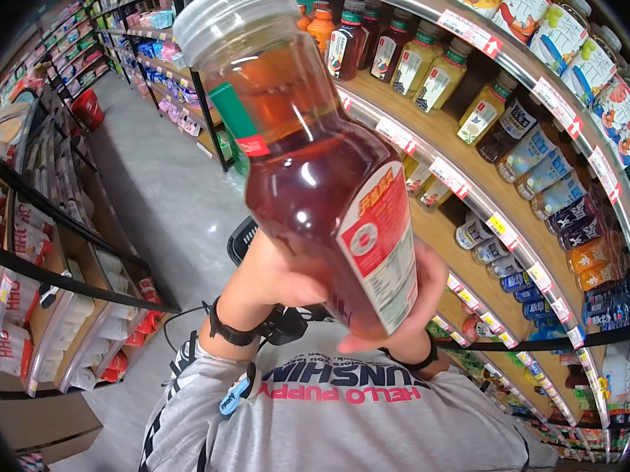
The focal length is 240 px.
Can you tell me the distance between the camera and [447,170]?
1.391ft

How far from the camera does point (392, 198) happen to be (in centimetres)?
8.9

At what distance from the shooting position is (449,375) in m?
0.262

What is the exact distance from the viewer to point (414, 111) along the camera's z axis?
460 millimetres

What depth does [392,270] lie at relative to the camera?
0.358ft

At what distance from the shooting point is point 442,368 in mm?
286

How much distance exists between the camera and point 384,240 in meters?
0.094

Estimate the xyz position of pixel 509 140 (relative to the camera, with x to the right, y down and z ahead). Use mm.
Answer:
(400, -205, 352)

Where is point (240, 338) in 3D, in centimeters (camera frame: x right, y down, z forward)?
(-7.9, 10.6, 22.9)

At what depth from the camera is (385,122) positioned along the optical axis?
449 mm

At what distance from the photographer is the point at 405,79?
0.427 meters
